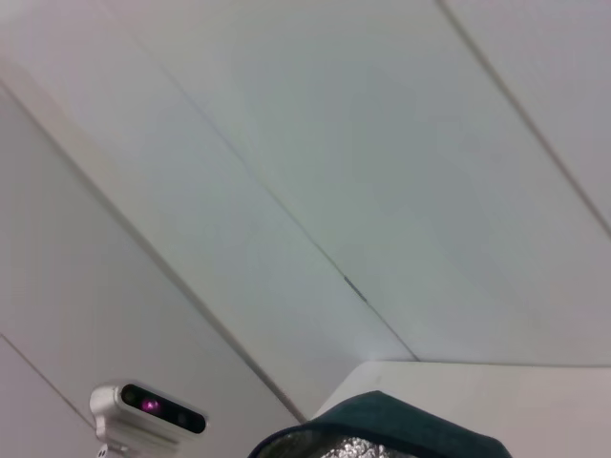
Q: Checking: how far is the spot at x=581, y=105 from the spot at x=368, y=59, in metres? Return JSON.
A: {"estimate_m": 0.163}
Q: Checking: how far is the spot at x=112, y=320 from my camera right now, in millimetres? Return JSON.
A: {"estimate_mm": 1289}
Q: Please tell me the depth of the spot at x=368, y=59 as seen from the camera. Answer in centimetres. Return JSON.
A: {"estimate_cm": 45.2}
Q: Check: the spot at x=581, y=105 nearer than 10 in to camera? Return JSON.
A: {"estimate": false}
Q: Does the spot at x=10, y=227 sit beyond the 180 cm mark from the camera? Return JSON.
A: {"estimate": false}
